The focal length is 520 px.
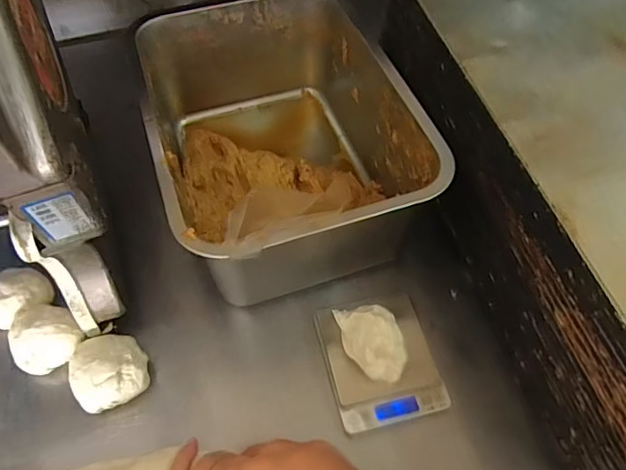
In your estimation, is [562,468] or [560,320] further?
[562,468]

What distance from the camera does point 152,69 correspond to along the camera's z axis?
61.8 cm

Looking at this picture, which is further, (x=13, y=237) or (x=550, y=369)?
(x=550, y=369)

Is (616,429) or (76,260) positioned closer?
(616,429)

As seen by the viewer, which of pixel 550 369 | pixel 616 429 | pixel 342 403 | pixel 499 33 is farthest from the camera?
pixel 499 33

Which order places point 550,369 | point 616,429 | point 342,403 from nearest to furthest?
point 616,429 < point 550,369 < point 342,403

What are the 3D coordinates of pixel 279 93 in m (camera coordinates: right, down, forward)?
(-0.048, -0.202, 0.731)

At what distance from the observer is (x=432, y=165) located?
488 mm

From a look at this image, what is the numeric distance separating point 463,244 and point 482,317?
80mm

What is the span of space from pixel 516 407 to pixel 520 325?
0.092 metres

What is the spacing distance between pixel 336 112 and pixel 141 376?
0.415m

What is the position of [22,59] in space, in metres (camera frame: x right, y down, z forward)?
(-0.176, -0.107, 0.312)

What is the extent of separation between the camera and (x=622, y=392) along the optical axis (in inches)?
14.24

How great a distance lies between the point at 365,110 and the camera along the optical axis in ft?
2.018

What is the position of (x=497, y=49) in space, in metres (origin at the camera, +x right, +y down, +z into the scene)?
(0.199, -0.199, 0.549)

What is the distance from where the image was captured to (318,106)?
737mm

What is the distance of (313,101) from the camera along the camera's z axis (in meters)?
0.739

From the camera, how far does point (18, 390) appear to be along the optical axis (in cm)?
50.1

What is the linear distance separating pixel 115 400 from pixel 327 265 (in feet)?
0.802

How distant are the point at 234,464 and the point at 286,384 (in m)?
0.126

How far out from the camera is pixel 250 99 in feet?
2.389

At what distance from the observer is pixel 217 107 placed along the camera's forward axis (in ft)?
2.369

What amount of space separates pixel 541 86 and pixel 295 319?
1.159ft
